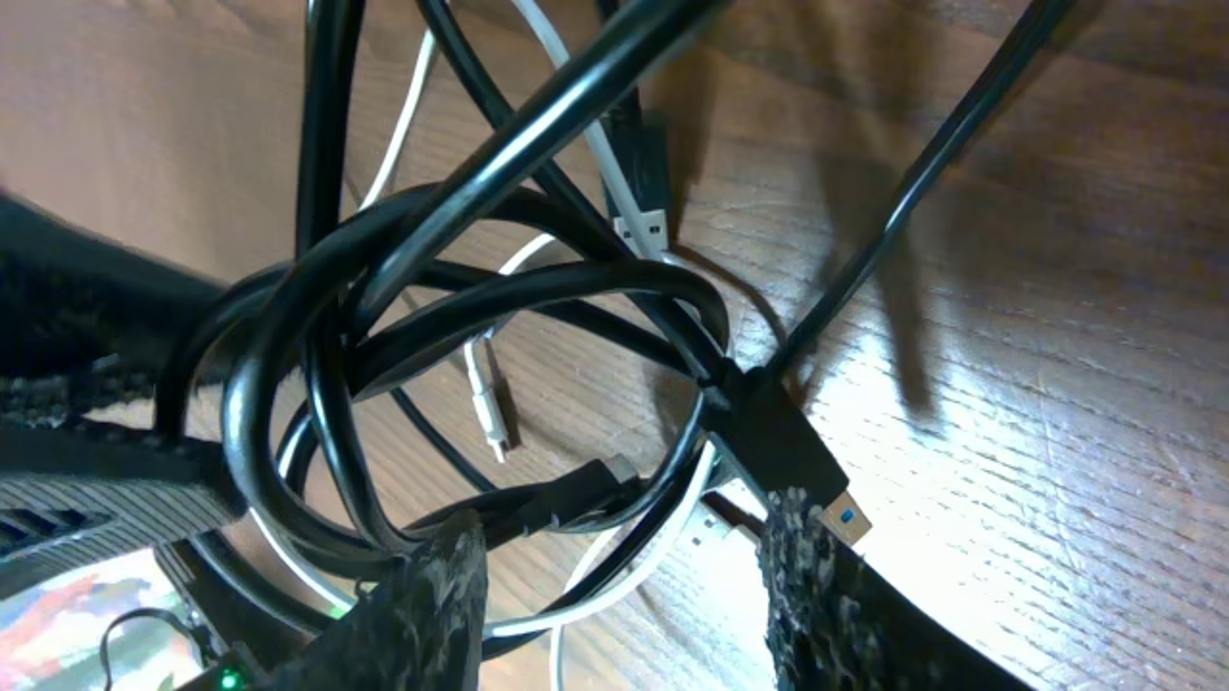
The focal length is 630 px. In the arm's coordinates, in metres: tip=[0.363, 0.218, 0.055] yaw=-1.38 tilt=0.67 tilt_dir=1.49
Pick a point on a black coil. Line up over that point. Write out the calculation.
Black coil: at (385, 288)
Going straight down, the gripper lands at: (725, 480)
Offset right in the picture ≈ -0.023 m
Offset up in the picture ≈ 0.044 m
Picture right, in the arm's axes = (cos(yaw), sin(yaw)) = (cos(-1.38), sin(-1.38)) = (0.190, -0.982)
Picture up, in the arm's axes = (-sin(yaw), cos(yaw)) = (0.982, 0.190)
Move = offset right × picture right + offset up × picture up = -0.023 × (0.190, -0.982) + 0.044 × (0.982, 0.190) = (0.039, 0.031) m
Goal = tip + move = (0.363, 0.218) + (0.039, 0.031) = (0.402, 0.249) m
Length of the move = √(0.039² + 0.031²) = 0.050 m
Lined up before the move (within 0.02 m)? 0.050 ≥ 0.02, so no
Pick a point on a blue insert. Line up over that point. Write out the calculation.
Blue insert: at (851, 515)
Going straight down, the gripper lands at: (725, 480)
Offset right in the picture ≈ 0.019 m
Offset up in the picture ≈ -0.012 m
Picture right, in the arm's axes = (cos(yaw), sin(yaw)) = (cos(-1.38), sin(-1.38)) = (0.190, -0.982)
Picture up, in the arm's axes = (-sin(yaw), cos(yaw)) = (0.982, 0.190)
Move = offset right × picture right + offset up × picture up = 0.019 × (0.190, -0.982) + (-0.012) × (0.982, 0.190) = (-0.008, -0.021) m
Goal = tip + move = (0.363, 0.218) + (-0.008, -0.021) = (0.355, 0.197) m
Length of the move = √((-0.008)² + (-0.021)²) = 0.022 m
Lined up before the move (within 0.02 m)? 0.022 ≥ 0.02, so no
